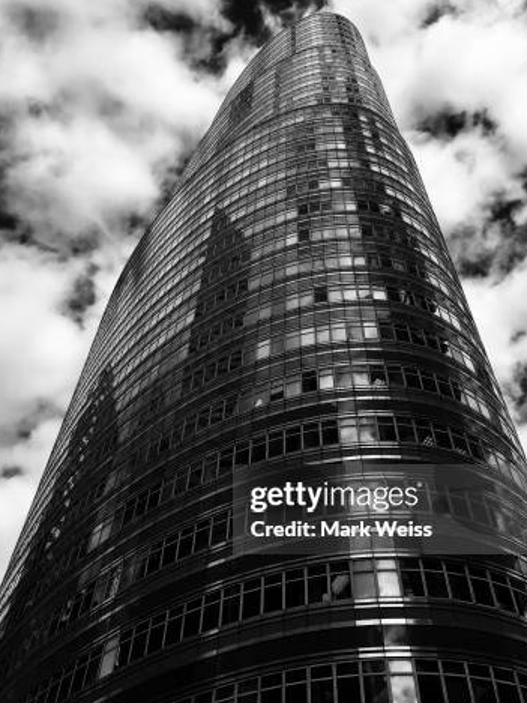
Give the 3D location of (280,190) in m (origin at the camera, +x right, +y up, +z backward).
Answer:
(1.48, 14.46, -73.14)

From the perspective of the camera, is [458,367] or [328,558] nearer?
[328,558]

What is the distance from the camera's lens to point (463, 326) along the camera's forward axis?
187 feet

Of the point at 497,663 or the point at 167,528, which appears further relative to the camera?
the point at 167,528

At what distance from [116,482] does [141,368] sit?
43.6 ft

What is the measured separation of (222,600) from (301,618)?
4.82 meters

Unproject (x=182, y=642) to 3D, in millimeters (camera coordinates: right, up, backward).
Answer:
(-3775, -13525, -37902)

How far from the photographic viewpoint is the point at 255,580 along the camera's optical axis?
3829 cm

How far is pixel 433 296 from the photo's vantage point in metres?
57.0

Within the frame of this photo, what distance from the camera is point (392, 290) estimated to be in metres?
56.2

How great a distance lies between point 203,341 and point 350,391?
16.7m

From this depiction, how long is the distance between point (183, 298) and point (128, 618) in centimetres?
3302

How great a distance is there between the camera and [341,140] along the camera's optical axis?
3104 inches

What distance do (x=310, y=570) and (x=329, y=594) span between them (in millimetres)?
1773

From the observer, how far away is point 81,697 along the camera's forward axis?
40516 mm

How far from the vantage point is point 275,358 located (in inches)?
2071

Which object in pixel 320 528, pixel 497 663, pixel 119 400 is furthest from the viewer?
pixel 119 400

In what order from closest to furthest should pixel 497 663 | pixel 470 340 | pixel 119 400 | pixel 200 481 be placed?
pixel 497 663 → pixel 200 481 → pixel 470 340 → pixel 119 400

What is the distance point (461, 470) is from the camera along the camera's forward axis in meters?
42.3

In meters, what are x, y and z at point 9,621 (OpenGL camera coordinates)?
(-17.94, -19.05, -57.59)

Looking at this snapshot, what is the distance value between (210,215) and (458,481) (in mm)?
45730

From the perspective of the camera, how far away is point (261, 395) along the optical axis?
5002cm

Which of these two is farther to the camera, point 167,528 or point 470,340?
point 470,340
